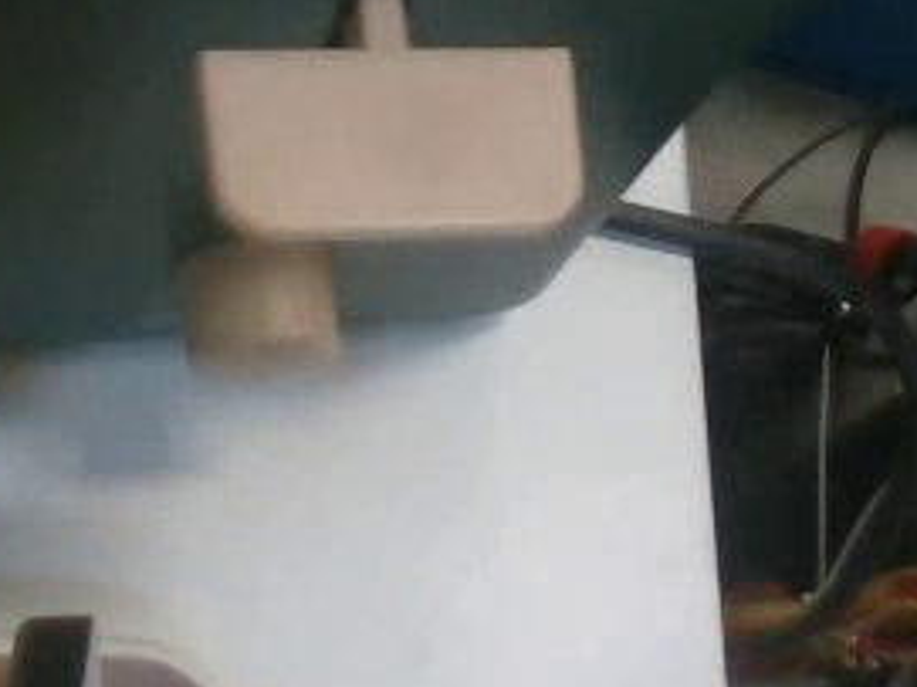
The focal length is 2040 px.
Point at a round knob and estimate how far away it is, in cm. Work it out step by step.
Position in the image: (262, 302)
Edges: (182, 308), (334, 291)
Apparent span = √((334 - 182)² + (308 - 291)²) = 153 px
Physical span ≈ 2.6 cm
Distance from the camera = focal length × physical span / apparent span = 2040 × 2.6 / 153 = 34.7 cm
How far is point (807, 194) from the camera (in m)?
1.03
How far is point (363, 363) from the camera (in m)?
0.40
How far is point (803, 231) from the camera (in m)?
1.03
